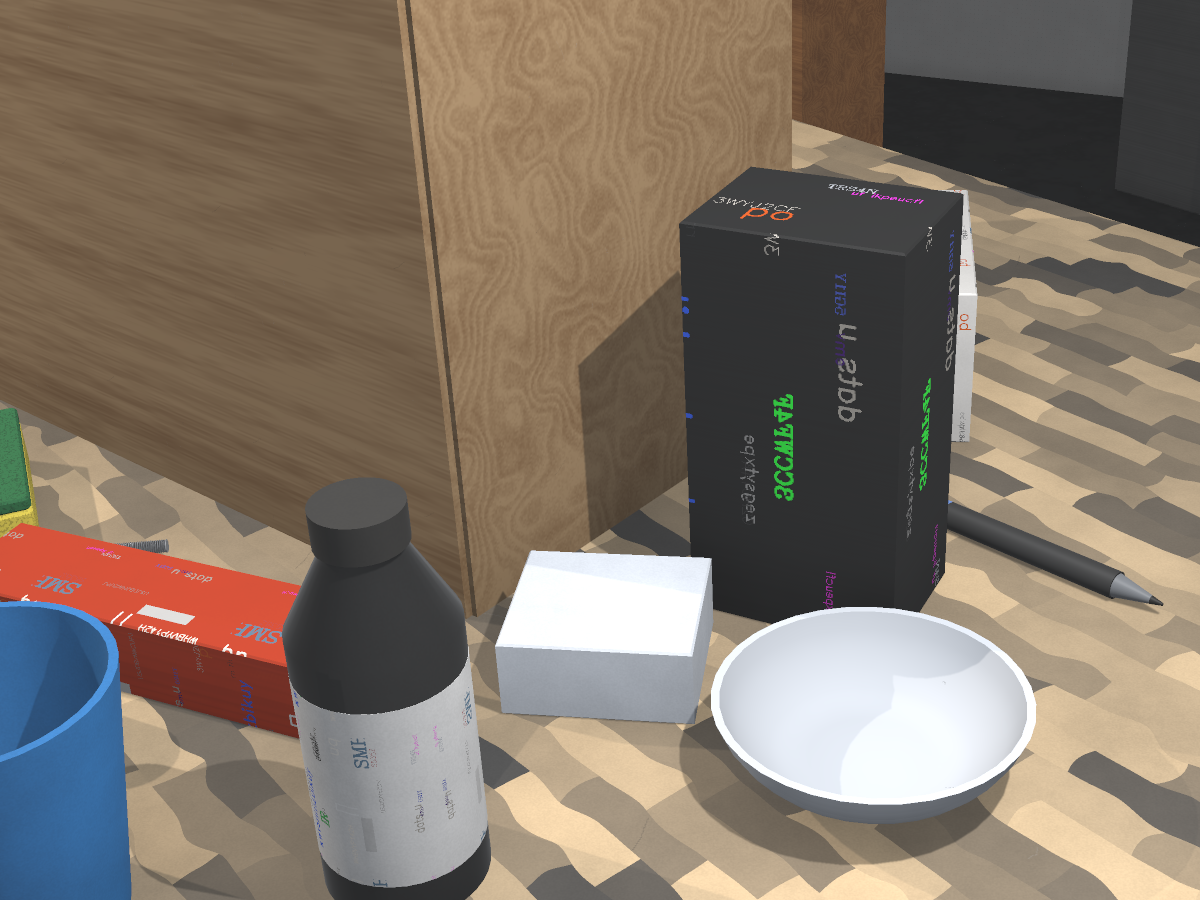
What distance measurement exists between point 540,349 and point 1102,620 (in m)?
0.245

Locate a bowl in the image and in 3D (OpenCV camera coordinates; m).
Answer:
(873,713), at (0.099, 0.096, 0.621)

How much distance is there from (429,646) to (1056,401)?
16.94 inches

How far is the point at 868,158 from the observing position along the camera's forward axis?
114.5 cm

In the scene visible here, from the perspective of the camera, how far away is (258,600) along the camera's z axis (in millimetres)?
653

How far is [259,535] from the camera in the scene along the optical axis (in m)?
0.762

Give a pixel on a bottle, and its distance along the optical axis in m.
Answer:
(385, 705), 0.506 m

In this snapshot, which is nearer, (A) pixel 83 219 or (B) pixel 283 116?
(B) pixel 283 116

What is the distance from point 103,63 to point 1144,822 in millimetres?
497

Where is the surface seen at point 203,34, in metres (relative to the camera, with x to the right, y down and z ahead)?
(-0.151, -0.158, 0.652)

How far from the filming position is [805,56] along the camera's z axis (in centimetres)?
229.4

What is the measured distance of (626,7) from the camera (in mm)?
661

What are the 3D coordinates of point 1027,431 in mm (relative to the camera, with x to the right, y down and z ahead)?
(201, -9, 806)

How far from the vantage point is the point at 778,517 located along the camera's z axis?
653mm

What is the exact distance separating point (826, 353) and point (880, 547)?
0.260 feet

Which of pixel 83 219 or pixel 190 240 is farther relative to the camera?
pixel 83 219

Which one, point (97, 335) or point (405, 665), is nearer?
point (405, 665)

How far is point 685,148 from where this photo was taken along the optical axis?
28.14 inches

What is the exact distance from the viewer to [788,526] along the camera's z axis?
2.142 ft
